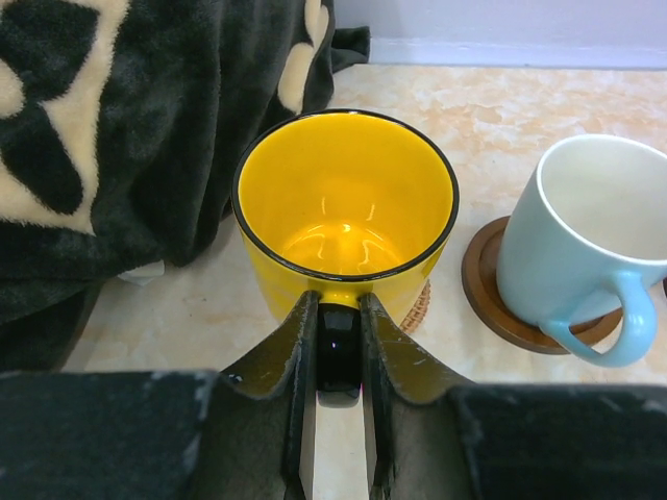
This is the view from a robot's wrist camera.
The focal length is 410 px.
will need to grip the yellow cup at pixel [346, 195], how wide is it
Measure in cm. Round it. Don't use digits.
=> Eight centimetres.
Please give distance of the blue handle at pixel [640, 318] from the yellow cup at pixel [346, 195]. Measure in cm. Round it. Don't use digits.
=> Fourteen centimetres.
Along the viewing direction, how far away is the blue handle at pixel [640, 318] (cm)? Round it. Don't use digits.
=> Seventeen centimetres.
